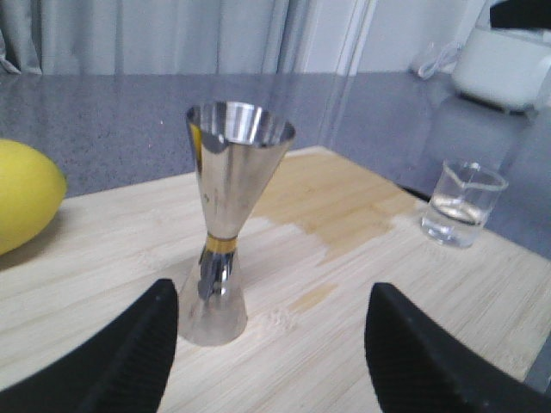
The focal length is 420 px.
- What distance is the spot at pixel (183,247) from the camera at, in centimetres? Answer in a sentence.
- In this image, the depth of the spot at pixel (183,247) is roughly 28cm.
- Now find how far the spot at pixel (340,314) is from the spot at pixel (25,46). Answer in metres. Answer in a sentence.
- The direct distance between the spot at pixel (25,46) and the spot at pixel (340,314) works out to 0.53m.
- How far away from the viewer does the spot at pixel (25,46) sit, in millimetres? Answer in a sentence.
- Seen from the camera, the spot at pixel (25,46) lies at a depth of 545mm.
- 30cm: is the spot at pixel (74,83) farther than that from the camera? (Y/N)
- Y
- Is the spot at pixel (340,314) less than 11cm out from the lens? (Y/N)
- N
